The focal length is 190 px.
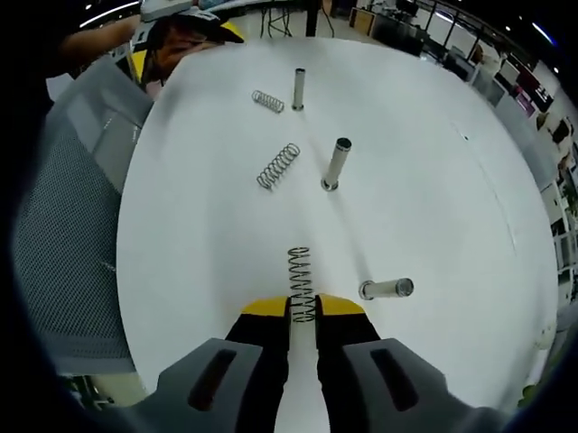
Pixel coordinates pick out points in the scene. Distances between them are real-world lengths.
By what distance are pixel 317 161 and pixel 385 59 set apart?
0.485 metres

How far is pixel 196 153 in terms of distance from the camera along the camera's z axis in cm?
19.1

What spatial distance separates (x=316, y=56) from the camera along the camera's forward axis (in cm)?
32.6

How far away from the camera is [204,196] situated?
6.70 inches

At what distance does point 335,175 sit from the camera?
16.0 centimetres

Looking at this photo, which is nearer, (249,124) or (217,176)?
(217,176)

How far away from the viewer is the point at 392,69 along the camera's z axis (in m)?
0.344

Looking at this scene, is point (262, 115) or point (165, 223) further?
point (262, 115)

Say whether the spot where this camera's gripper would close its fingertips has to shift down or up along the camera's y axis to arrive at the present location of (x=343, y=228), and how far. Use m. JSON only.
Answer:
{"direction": "up", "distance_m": 0.047}

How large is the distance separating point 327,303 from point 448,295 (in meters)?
0.152

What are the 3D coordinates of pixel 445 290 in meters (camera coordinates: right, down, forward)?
(0.154, 0.082, 0.141)

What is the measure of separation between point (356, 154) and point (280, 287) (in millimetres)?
157

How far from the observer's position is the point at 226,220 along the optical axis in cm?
16.2

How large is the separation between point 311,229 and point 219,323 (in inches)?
4.40

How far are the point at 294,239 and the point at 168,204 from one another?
13.3 centimetres

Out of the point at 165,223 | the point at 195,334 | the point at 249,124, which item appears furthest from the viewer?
the point at 249,124

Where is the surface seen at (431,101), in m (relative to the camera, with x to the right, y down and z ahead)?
(0.298, -0.245, 0.292)

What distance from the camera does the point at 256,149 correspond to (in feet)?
0.642

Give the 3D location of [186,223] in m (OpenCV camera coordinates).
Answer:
(-0.103, 0.010, 0.158)

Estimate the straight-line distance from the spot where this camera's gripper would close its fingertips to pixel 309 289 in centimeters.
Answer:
1.8

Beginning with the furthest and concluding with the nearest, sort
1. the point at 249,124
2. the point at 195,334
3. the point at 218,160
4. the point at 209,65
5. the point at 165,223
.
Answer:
1. the point at 209,65
2. the point at 249,124
3. the point at 218,160
4. the point at 165,223
5. the point at 195,334

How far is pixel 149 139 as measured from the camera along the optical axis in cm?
20.3

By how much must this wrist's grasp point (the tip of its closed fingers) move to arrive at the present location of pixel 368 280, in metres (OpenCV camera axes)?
(0.057, -0.004, 0.021)

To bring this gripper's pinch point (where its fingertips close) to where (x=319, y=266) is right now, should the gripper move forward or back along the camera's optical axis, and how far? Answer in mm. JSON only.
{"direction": "forward", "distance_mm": 25}

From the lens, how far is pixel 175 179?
176 mm

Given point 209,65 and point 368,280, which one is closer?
point 368,280

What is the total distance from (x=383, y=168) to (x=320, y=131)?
85 mm
